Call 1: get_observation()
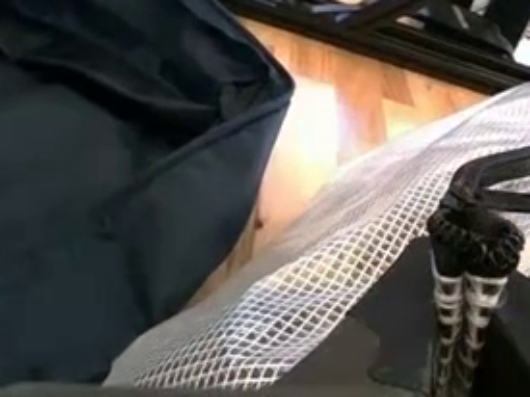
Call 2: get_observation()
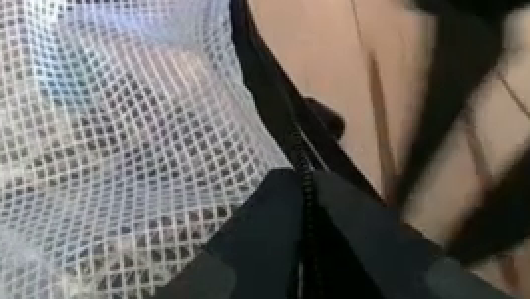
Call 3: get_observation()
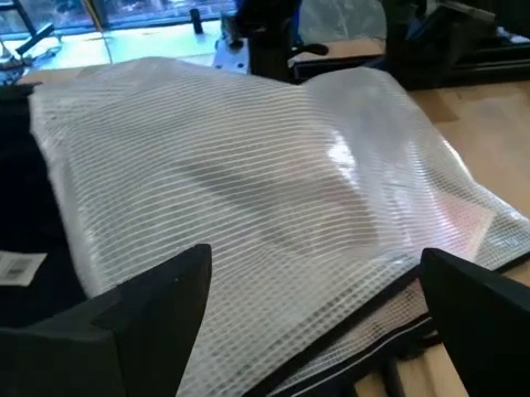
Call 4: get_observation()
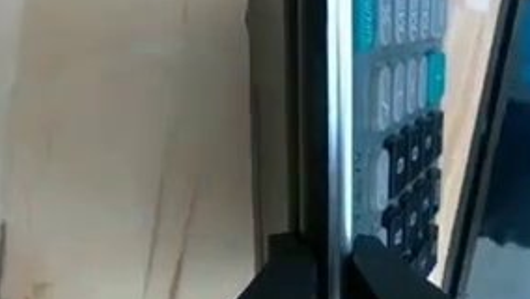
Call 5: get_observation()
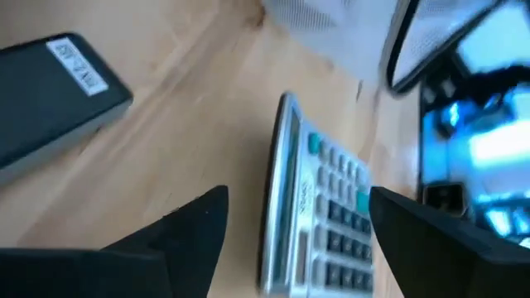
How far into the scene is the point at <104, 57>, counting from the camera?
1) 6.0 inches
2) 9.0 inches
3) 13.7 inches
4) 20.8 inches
1
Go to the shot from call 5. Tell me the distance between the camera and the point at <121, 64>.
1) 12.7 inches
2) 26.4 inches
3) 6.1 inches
3
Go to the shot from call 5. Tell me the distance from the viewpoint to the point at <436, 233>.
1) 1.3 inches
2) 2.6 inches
2
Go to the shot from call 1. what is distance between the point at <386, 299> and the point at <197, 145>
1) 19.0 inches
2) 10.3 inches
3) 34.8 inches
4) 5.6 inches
2
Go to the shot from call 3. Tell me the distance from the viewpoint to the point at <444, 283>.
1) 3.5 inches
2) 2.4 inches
1
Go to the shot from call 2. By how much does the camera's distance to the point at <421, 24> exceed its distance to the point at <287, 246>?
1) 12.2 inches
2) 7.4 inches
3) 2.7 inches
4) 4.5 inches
2
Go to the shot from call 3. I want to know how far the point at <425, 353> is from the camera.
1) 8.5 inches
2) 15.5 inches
1
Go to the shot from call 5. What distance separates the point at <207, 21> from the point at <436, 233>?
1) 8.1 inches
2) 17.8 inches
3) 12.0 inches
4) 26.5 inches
1
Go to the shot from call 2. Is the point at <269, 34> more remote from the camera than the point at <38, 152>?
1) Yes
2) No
1
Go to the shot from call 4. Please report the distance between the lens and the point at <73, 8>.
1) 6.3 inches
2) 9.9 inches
1
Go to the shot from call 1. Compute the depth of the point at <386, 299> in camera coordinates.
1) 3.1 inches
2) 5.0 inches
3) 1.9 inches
1
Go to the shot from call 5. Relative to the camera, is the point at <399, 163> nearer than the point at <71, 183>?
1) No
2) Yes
1
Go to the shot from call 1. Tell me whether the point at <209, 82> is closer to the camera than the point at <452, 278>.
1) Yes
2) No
2
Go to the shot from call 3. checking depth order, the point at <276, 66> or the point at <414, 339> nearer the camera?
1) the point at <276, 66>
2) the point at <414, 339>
2
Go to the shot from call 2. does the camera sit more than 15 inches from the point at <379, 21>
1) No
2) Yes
1
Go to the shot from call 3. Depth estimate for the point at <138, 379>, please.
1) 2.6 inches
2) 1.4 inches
1
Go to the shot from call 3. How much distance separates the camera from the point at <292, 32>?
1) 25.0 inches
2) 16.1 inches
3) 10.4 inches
2
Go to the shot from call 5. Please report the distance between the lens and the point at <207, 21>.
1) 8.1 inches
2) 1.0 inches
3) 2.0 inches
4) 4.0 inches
1
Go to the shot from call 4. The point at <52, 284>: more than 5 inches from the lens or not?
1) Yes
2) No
1
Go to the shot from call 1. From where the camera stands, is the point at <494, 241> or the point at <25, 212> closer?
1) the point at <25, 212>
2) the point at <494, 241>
2
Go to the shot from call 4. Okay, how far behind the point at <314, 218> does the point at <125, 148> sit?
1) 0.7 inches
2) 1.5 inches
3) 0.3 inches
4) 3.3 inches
4
